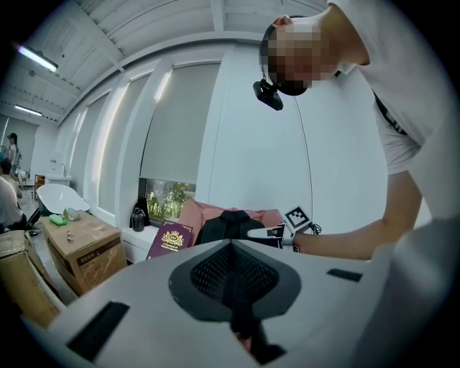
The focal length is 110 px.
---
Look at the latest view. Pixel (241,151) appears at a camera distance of 30.0 inches.
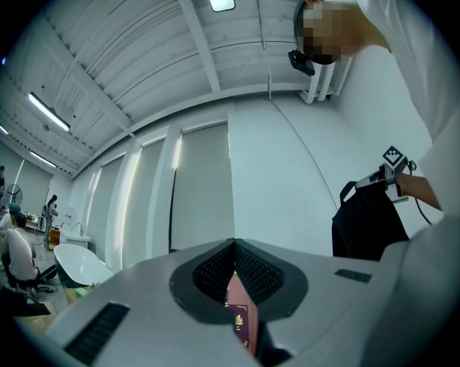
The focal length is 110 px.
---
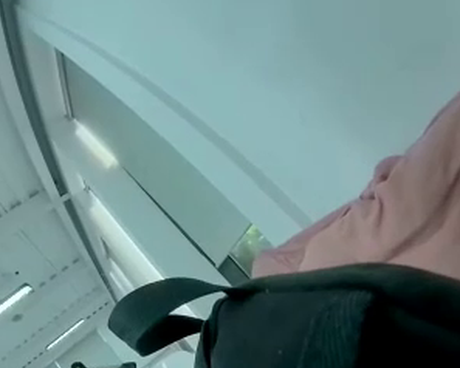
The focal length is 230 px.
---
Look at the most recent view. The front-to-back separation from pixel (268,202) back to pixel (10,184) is 55.3 inches.
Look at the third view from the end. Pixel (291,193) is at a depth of 28.9 inches.
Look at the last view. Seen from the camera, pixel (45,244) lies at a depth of 109.9 inches.
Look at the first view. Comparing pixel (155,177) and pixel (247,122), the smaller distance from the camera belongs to pixel (247,122).
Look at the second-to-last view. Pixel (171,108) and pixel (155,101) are 16.9 inches apart.
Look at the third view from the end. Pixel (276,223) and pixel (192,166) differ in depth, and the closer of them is pixel (276,223).
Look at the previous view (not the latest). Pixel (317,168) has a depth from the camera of 33.0 inches.
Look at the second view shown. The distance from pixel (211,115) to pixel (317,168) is 58.9 inches.
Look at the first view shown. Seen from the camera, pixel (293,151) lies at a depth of 29.1 inches.
